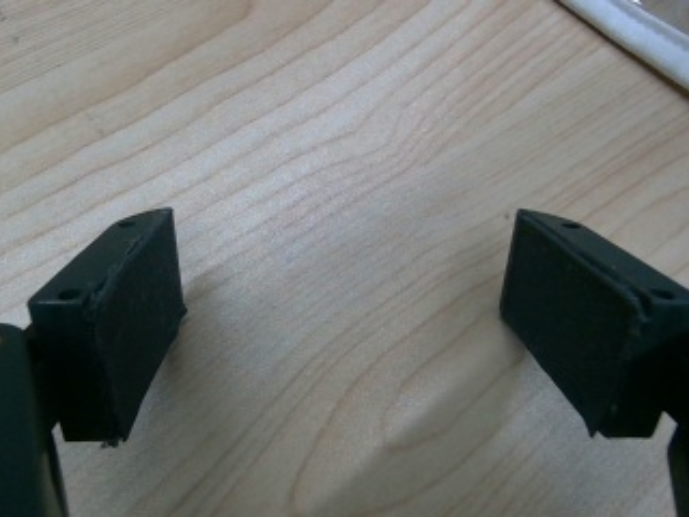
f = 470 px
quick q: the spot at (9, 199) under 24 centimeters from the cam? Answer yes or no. yes
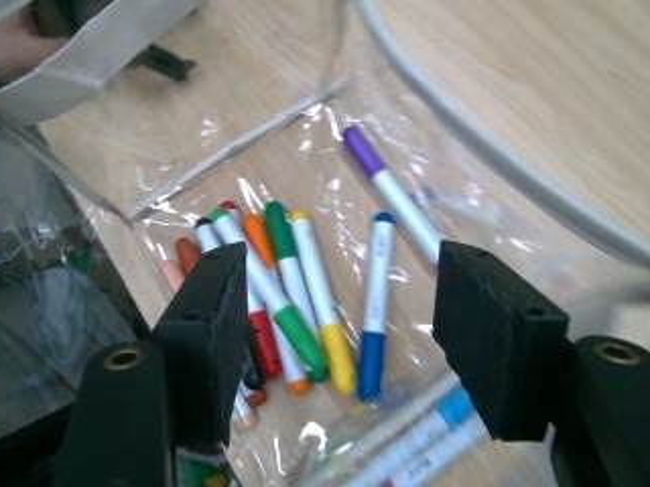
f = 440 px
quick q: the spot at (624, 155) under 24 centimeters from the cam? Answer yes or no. no
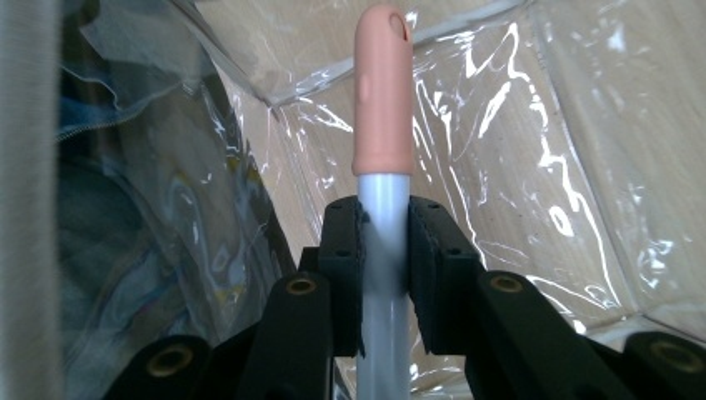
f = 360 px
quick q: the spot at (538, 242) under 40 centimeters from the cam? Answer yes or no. yes
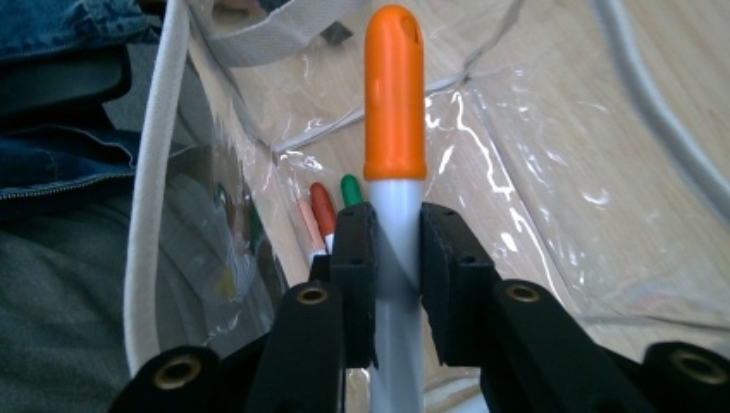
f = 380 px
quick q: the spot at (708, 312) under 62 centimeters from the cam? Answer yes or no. yes
